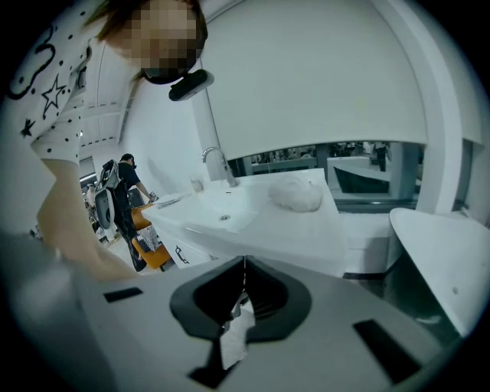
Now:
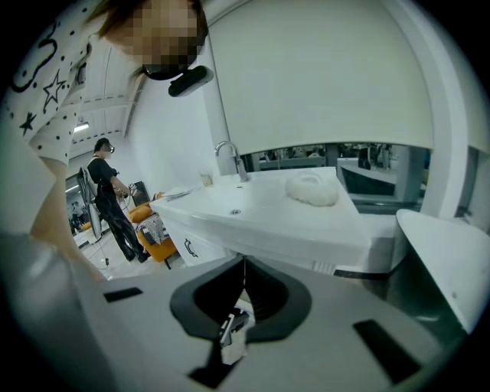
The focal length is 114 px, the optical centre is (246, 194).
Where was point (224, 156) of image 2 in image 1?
[213, 162]
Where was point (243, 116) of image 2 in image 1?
[232, 121]
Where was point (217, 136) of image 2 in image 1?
[206, 142]
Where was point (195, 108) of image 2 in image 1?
[184, 114]
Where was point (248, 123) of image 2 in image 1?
[236, 128]
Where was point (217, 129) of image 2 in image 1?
[206, 134]
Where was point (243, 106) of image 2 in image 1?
[231, 111]
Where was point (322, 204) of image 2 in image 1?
[304, 210]
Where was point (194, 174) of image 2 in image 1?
[186, 180]
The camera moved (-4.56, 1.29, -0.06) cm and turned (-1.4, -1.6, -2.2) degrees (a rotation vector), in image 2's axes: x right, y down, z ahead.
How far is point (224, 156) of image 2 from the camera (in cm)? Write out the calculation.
In image 1: (213, 162)
Lens distortion: small
With the camera's turn undone = (213, 162) rotated by (1.4, 1.6, 2.2) degrees = (217, 158)
Parallax in x = 217 - 224 = -7 px, too small to triangulate
Depth ~ 91.0 cm
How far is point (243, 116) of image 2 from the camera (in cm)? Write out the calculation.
In image 1: (232, 121)
Lens distortion: too large to triangulate
Depth ~ 77.5 cm
